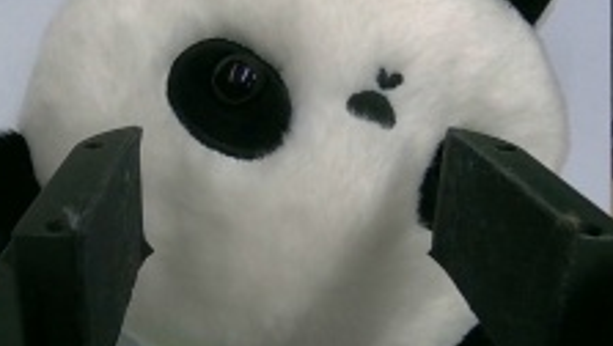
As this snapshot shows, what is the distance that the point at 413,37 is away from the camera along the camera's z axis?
0.099 meters

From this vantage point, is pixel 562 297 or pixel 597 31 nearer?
pixel 562 297

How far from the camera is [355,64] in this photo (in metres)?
0.097

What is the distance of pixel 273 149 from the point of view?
97 millimetres

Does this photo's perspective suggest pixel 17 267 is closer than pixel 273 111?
Yes

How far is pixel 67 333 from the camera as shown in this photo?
66mm

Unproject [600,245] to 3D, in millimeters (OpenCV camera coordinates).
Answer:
(32, 8, 70)

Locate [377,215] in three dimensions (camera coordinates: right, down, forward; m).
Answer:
(0.011, 0.007, 0.100)

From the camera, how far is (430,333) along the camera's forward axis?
4.54 inches

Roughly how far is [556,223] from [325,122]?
0.038 metres

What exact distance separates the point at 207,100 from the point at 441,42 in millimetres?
40

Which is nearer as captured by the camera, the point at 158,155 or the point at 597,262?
the point at 597,262

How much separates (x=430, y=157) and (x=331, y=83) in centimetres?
2.1

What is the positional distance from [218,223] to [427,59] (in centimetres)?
4.4

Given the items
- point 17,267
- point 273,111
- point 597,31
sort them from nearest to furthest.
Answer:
point 17,267 < point 273,111 < point 597,31

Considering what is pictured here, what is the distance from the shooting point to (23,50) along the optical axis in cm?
22.0

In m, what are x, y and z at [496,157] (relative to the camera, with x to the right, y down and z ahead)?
(0.026, -0.002, 0.088)

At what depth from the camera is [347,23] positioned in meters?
0.097

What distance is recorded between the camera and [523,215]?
7.9cm

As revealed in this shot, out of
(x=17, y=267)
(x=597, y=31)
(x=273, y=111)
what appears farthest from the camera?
(x=597, y=31)

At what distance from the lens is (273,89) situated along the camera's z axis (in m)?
0.100

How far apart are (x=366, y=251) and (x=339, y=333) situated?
16 millimetres
